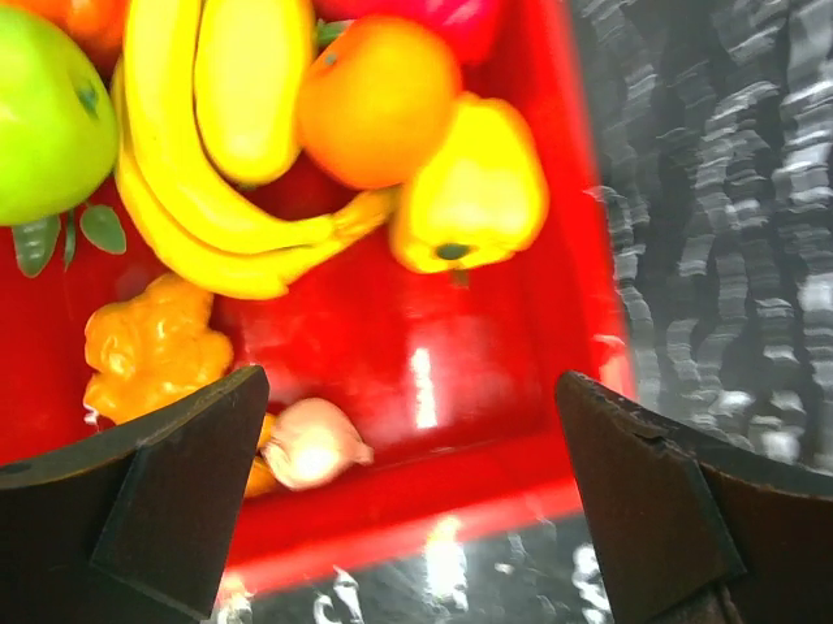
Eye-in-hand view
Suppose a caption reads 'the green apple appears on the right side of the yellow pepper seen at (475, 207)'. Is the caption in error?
Yes.
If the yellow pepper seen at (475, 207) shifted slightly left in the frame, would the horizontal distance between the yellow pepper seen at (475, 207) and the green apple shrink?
Yes.
